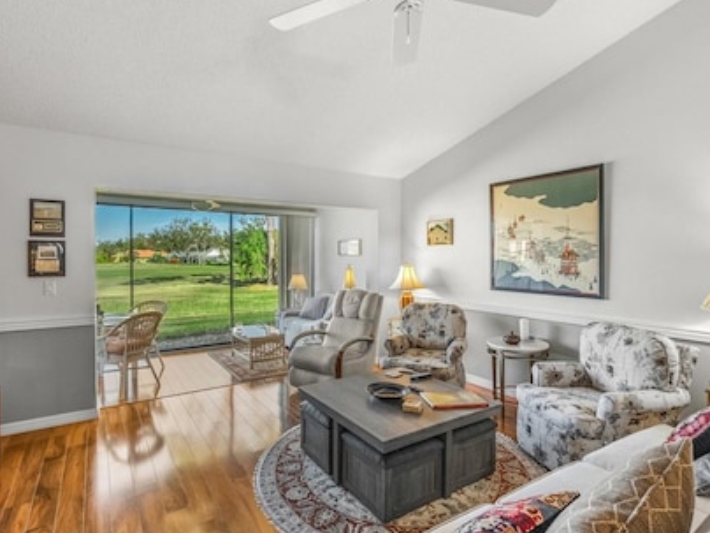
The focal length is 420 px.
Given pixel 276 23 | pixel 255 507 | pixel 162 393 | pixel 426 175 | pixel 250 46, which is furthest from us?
pixel 426 175

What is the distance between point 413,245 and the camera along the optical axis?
16.7 feet

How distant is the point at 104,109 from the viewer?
3.01 meters

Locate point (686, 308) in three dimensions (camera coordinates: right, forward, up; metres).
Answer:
(2.31, 2.96, -0.29)

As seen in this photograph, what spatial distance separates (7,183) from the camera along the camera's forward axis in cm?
302

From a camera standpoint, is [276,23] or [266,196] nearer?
[276,23]

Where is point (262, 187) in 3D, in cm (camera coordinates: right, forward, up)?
(-92, 410, 78)

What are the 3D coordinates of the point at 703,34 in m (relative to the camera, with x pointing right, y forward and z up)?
(2.32, 2.82, 1.55)

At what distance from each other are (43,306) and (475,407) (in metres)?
3.23

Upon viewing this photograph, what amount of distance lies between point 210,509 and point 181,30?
2.70 meters

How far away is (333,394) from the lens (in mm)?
2589

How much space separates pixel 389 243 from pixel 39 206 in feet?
11.7

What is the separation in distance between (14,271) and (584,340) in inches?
166

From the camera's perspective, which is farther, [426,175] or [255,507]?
[426,175]

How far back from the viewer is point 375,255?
540 centimetres

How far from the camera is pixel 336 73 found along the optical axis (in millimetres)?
3067

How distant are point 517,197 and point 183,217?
4.49 m

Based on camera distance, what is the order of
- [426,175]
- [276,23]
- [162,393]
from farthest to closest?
1. [426,175]
2. [162,393]
3. [276,23]

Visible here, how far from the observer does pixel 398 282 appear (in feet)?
15.7

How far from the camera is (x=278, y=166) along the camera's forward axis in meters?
4.22

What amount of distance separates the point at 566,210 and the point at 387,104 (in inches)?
69.3

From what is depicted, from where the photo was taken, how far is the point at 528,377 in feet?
12.8

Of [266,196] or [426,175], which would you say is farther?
[426,175]
